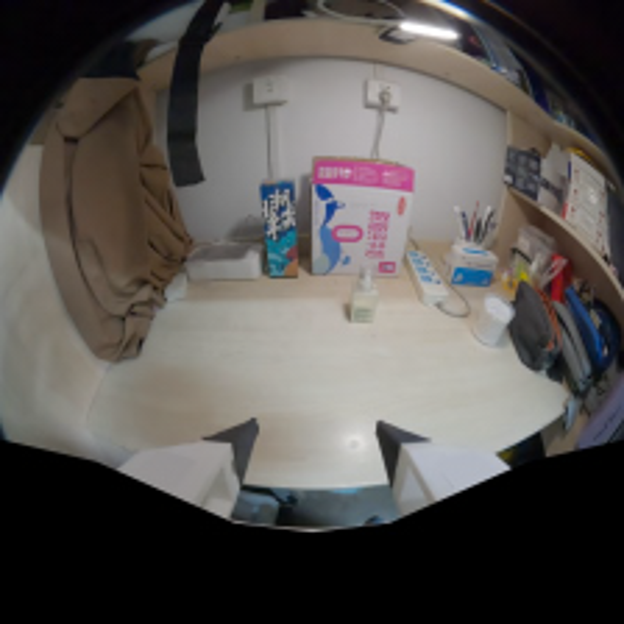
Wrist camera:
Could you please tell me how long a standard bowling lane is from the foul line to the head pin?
It is 60 feet, or about 18.3 metres, from the foul line to the head pin.
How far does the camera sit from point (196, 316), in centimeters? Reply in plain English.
Point (196, 316) lies at roughly 48.9 centimetres from the camera.
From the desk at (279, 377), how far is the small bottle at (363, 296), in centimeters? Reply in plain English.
The straight-line distance between the desk at (279, 377) and the small bottle at (363, 296) is 20.2 centimetres.
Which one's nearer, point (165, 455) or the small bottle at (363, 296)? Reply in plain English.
Of point (165, 455) and the small bottle at (363, 296), the shallower in depth is point (165, 455).
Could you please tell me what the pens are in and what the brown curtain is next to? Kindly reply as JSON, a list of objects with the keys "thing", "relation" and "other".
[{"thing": "pens", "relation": "in", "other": "pen holder"}, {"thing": "brown curtain", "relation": "next to", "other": "desk"}]
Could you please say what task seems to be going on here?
The open gripper seems to be facing the items on the desk, perhaps about to pick one up, though the exact task isn't clear.
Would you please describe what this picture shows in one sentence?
A fisheye view from a gripper shows a pale desk with a pink and white carton, a blue box, a small pump bottle, a power strip and a pen holder, with a brown curtain on the left and shelves on the right.
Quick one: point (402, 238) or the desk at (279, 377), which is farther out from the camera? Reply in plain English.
Checking the desk at (279, 377) against point (402, 238), the farther from the camera turns out to be point (402, 238).
